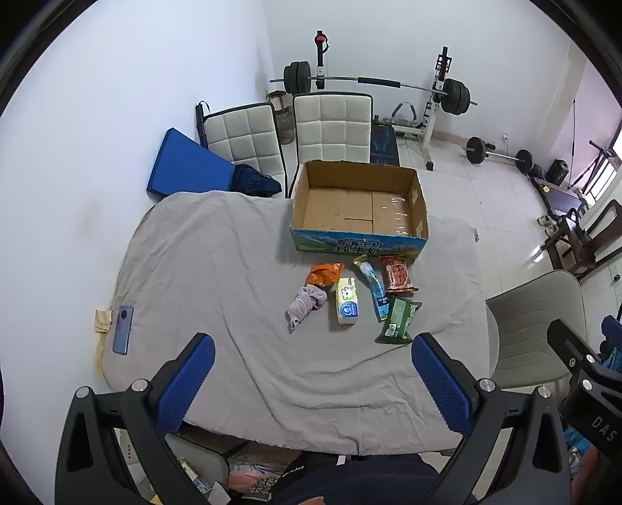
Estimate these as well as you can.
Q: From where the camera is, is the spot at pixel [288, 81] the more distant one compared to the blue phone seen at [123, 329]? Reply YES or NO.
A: YES
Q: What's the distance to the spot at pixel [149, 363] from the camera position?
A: 48.7cm
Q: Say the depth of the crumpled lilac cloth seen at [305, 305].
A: 52.4cm
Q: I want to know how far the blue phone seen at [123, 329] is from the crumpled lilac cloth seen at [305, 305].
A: 56.0cm
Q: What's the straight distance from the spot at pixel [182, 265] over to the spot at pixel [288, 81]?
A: 152.2cm
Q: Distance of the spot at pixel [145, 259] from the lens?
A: 62.5cm
